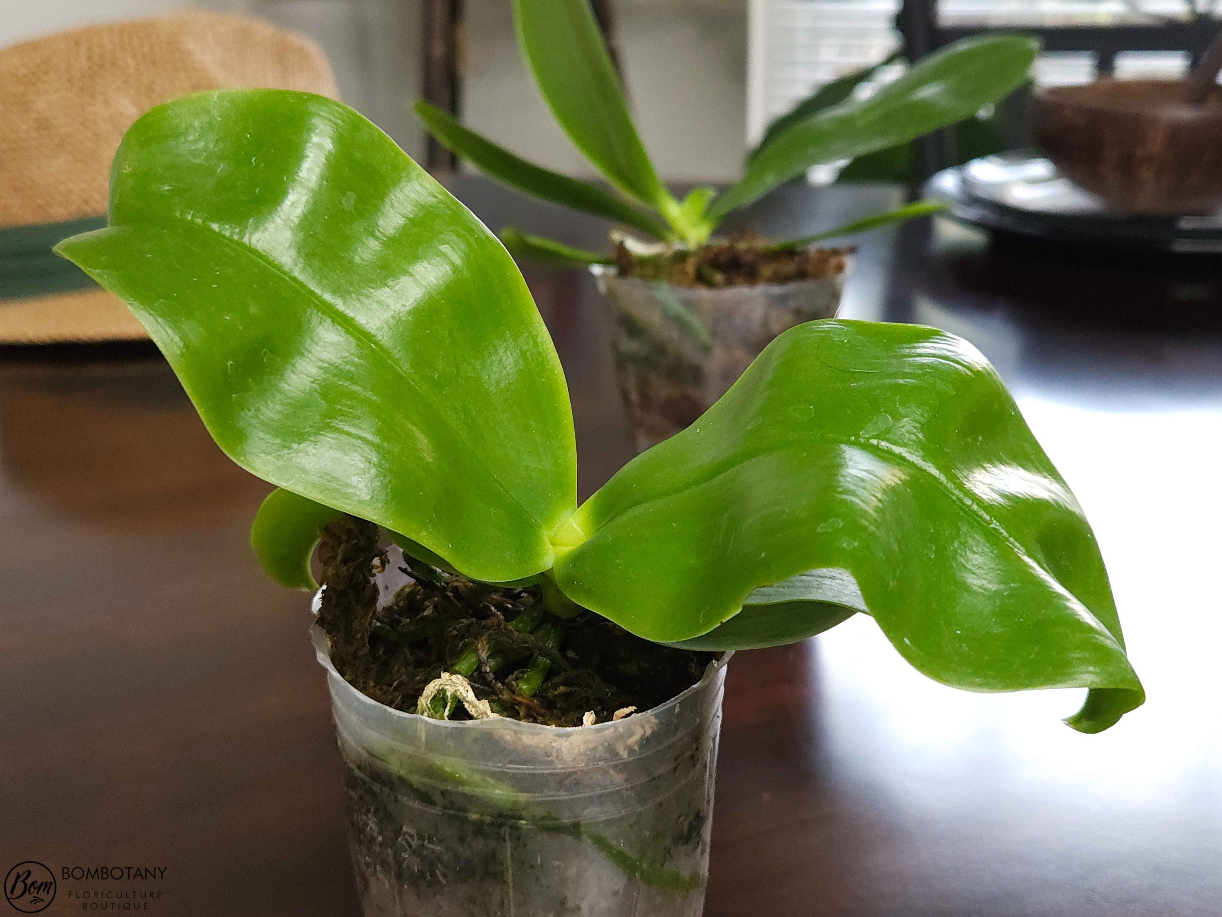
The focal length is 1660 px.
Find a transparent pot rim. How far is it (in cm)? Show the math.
Pixel: (500, 723)
Endpoints: (335, 682), (702, 690)
Size in the image = sqrt((702 - 335)^2 + (690 - 682)^2) = 367 px
Actual size: about 7.7 cm
Depth = focal length * actual size / size in the image = 1660 * 7.7 / 367 = 34.8 cm
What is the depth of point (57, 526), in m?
0.630
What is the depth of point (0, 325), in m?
0.864
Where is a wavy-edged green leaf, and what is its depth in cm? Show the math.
Pixel: (868, 511)
Endpoints: (618, 472), (1102, 565)
Size in the image = sqrt((1102 - 618)^2 + (565 - 472)^2) = 493 px
Actual size: about 9.3 cm
Depth = focal length * actual size / size in the image = 1660 * 9.3 / 493 = 31.3 cm
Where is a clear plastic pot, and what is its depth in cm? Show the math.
Pixel: (695, 341)
Endpoints: (617, 373), (847, 270)
Size in the image = sqrt((847 - 617)^2 + (373 - 270)^2) = 252 px
Actual size: about 9.9 cm
Depth = focal length * actual size / size in the image = 1660 * 9.9 / 252 = 65.2 cm
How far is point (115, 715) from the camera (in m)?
0.496
